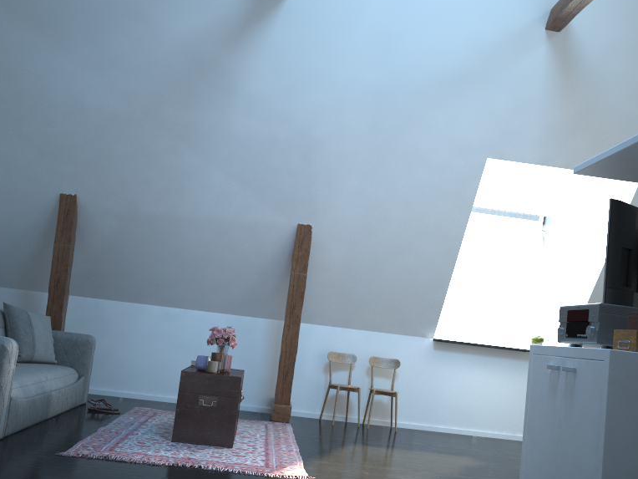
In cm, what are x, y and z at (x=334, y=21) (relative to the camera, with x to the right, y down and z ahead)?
(12, -176, 598)

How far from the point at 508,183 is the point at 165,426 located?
409cm

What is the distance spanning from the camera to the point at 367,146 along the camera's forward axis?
6586mm

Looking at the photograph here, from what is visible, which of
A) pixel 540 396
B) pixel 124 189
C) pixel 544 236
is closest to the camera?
pixel 540 396

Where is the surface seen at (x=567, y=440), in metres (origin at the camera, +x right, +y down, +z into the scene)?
(1.07, 0.86, 3.16)

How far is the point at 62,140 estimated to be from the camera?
6610 mm

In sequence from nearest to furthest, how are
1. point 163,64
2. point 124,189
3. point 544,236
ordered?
point 163,64 → point 124,189 → point 544,236

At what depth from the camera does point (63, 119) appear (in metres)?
6.50

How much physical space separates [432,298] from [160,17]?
373 centimetres

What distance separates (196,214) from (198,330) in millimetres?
1330

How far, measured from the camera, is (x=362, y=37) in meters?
6.04

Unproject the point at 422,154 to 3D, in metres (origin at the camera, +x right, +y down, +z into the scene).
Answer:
(0.92, -0.76, 6.62)

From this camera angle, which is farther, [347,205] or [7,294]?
[7,294]

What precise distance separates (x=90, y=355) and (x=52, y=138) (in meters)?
1.95

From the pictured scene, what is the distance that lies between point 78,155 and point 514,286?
19.7 m

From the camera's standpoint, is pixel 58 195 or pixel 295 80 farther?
pixel 58 195

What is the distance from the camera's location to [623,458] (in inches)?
112

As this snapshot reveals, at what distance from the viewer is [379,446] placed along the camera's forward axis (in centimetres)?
608

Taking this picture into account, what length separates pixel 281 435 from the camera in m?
6.06

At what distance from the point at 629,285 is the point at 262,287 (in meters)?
4.24

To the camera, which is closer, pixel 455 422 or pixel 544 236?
pixel 455 422

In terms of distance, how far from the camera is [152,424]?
585 cm

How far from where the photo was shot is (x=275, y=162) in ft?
22.0
